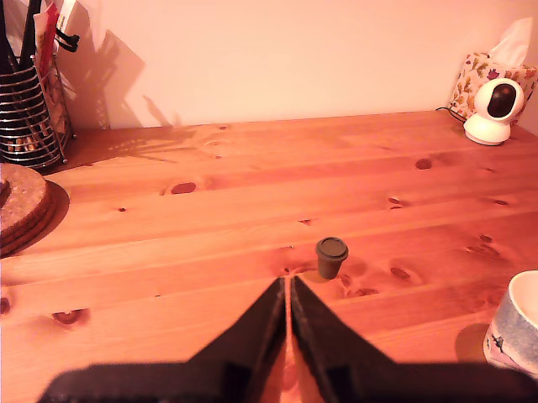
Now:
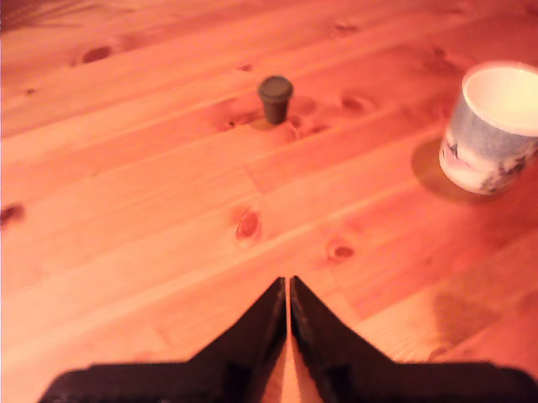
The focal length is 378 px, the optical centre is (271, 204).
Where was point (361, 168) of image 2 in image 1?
[405, 339]
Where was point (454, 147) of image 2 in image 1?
[498, 340]
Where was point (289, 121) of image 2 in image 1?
[339, 277]
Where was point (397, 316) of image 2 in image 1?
out of view
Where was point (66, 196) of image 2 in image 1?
[129, 310]
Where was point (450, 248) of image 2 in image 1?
out of view
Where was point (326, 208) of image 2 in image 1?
hidden
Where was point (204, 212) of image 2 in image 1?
hidden
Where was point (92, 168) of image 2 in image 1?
[157, 288]
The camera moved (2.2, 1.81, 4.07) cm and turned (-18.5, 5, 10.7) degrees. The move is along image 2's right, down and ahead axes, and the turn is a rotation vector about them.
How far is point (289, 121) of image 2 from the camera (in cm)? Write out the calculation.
Match in image 1: (339, 277)
Lens distortion: small
Without the rotation = (339, 277) rotated by (18.5, -5, -10.7) degrees = (306, 144)
Parallax in y = 144 − 121 = 23 px
Pixels from centre = 144 − 204 = -60 px
Depth = (focal length × move down − pixels from centre × move ahead) / parallax = (378 × 1.81 − (-60) × 4.07) / 23 = (684.18 − (-244.2)) / 23 = 928.38 / 23 = 40.4 cm
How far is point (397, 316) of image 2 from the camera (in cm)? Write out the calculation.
Match in image 1: out of view, so can't triangulate
Depth ≈ 28.5 cm
